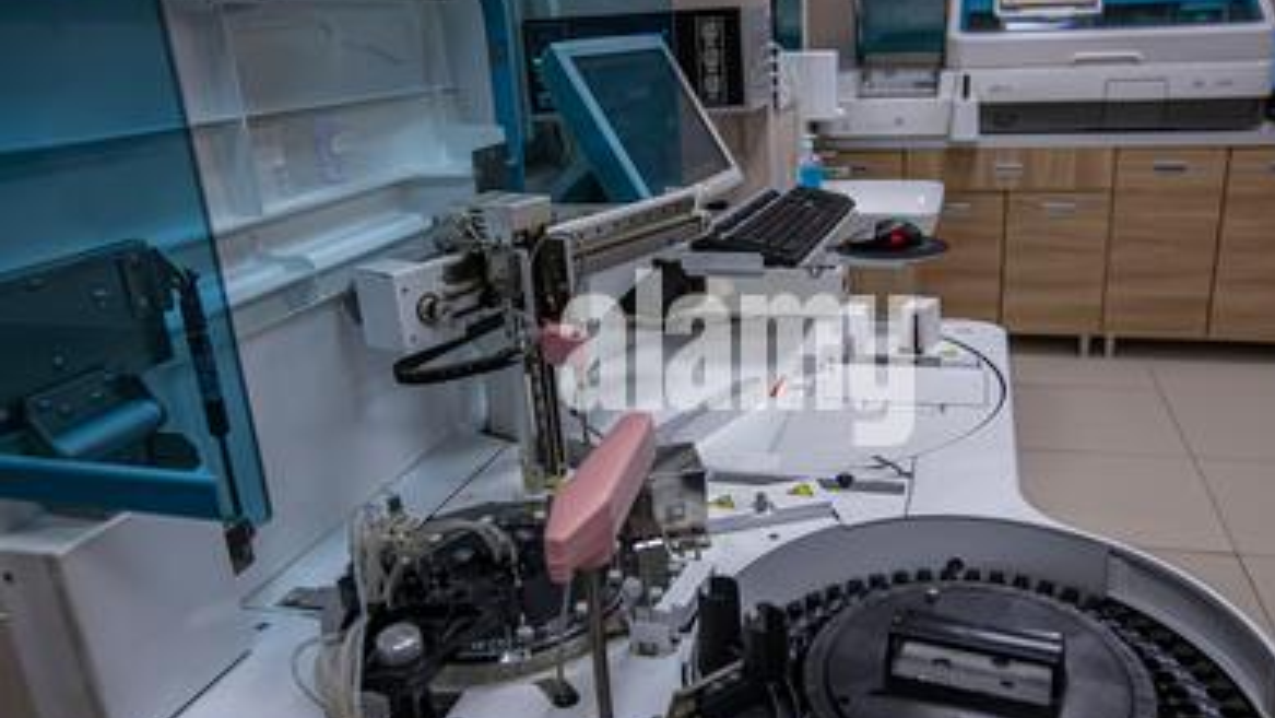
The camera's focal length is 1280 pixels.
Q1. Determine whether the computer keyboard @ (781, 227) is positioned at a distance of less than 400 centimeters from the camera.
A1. yes

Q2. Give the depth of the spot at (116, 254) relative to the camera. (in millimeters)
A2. Around 1285 millimeters.

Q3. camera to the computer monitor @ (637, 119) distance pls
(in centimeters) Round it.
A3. About 192 centimeters.

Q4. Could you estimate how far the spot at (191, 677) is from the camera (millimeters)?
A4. Maybe 1373 millimeters.

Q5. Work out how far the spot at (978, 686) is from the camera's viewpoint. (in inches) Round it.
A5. 49 inches.

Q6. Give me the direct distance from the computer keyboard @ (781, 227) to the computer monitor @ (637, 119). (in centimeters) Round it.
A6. About 27 centimeters.

